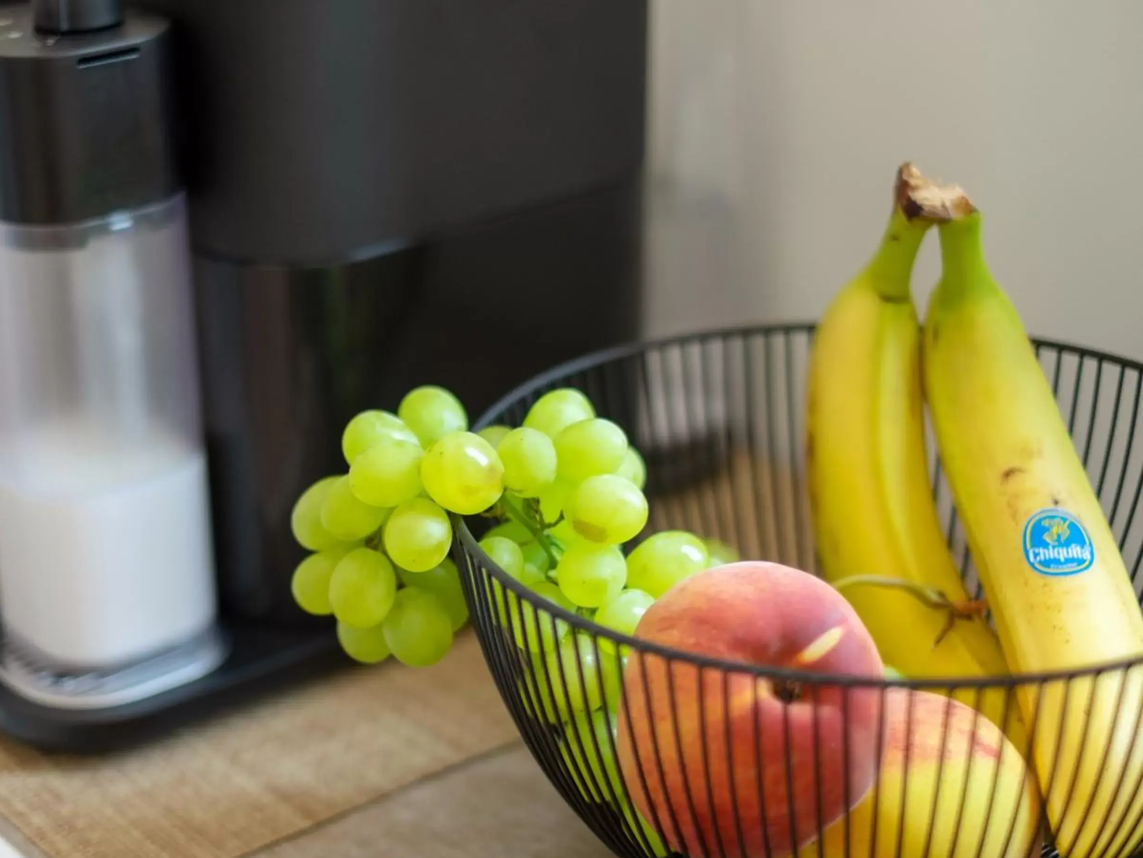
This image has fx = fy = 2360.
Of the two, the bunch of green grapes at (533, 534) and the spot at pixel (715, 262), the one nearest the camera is the bunch of green grapes at (533, 534).
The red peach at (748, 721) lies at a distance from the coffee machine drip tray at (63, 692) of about 26.3 centimeters.
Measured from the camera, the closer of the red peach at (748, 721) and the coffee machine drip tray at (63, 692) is the red peach.
